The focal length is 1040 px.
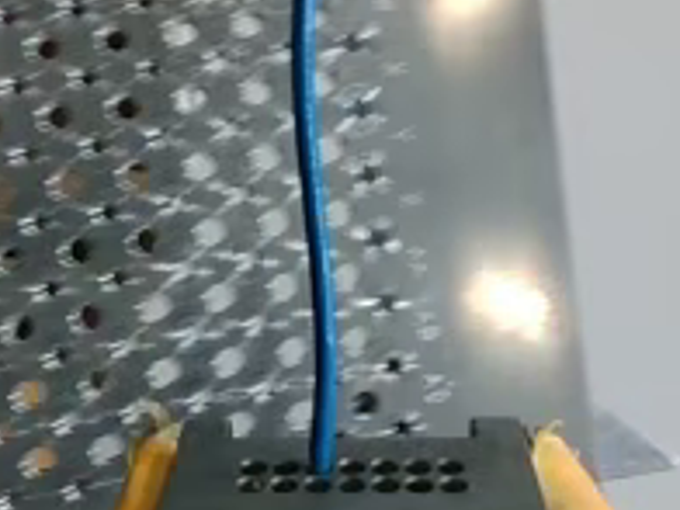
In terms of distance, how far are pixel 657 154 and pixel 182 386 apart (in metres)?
0.173

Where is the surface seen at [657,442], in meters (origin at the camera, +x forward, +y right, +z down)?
(0.354, 0.108, 0.064)

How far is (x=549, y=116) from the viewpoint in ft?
1.094

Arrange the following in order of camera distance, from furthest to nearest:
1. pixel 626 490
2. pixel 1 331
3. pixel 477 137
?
pixel 626 490
pixel 477 137
pixel 1 331

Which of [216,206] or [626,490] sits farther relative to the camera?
[626,490]

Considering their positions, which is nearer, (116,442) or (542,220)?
(116,442)

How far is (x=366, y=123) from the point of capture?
0.325 meters

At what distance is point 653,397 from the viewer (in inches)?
13.91

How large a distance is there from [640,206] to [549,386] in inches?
2.71

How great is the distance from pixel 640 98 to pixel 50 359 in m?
0.206

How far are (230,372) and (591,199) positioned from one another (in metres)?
0.132

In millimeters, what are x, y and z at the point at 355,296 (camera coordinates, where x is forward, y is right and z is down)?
(323, 5, 13)

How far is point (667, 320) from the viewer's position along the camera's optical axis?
35.3 centimetres

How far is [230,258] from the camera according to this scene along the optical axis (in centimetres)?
31.8

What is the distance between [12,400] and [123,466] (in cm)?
3.8

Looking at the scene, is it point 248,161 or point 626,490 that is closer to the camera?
point 248,161

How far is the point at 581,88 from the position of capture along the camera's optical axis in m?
0.344

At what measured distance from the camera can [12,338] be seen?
309 mm

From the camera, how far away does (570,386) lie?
0.332 m

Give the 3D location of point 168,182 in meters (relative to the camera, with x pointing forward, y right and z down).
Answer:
(0.316, -0.052, -0.022)

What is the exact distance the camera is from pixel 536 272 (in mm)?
332

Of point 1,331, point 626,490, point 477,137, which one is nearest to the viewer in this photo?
point 1,331

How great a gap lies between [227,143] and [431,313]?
82mm
